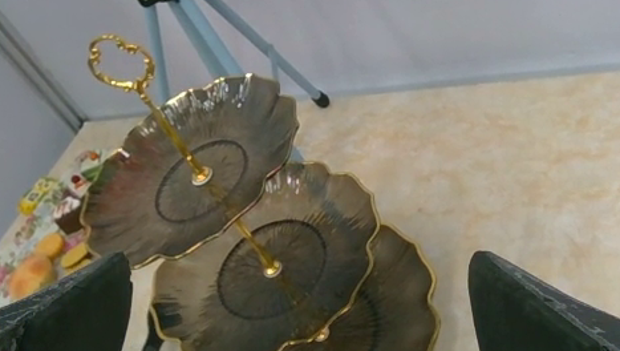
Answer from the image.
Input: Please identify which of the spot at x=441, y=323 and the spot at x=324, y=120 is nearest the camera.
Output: The spot at x=441, y=323.
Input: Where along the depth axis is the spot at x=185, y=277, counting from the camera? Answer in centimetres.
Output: 50.0 centimeters.
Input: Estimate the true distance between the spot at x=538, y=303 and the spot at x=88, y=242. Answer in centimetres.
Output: 34.1 centimeters.
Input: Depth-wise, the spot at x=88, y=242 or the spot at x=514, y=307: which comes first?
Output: The spot at x=514, y=307.
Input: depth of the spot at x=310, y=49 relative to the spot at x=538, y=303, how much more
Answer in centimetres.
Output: 71.0 centimeters.
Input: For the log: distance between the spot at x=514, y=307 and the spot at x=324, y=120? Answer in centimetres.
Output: 69.1 centimeters.
